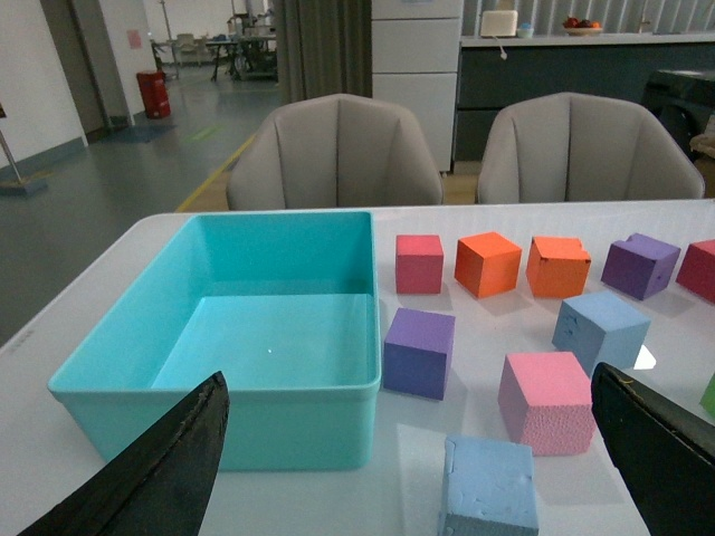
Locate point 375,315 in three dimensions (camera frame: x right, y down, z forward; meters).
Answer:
(0.016, 0.035, 0.381)

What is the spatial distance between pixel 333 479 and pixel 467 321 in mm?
266

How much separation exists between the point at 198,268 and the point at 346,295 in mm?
201

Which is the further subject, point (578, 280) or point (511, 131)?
point (511, 131)

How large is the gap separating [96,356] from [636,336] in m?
0.50

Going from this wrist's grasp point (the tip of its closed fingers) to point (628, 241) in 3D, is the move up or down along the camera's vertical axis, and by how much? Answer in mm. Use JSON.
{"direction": "up", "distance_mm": 65}

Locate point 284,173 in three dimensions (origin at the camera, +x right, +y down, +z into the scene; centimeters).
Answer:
(-17.3, -24.0, 106.0)

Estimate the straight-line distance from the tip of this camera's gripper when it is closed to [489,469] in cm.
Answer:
23.5

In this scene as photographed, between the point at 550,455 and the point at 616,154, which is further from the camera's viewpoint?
the point at 616,154

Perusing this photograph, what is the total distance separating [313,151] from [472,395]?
77.6 cm

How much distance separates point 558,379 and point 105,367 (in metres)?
0.38

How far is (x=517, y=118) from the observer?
3.376 feet

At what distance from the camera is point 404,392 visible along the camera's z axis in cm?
44.0

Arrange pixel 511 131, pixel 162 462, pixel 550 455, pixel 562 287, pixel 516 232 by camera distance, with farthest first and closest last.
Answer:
pixel 511 131
pixel 516 232
pixel 562 287
pixel 550 455
pixel 162 462

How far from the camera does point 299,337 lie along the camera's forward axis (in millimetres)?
529

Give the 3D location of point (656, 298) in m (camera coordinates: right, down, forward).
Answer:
(0.390, 0.031, 0.575)

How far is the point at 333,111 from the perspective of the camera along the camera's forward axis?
3.467 feet

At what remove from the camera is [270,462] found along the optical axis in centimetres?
36.0

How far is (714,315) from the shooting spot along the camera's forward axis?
54.2 centimetres

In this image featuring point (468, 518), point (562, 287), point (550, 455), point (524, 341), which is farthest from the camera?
point (562, 287)

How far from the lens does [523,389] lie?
35.7cm

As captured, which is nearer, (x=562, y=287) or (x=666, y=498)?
(x=666, y=498)

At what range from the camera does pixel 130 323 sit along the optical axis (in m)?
0.42

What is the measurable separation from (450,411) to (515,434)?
0.212 feet

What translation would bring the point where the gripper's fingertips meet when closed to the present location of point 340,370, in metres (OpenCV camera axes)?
(-0.027, 0.081, 0.377)

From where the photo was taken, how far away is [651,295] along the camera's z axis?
1.890 feet

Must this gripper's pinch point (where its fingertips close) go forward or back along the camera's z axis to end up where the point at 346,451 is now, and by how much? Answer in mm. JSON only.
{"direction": "forward", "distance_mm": 250}
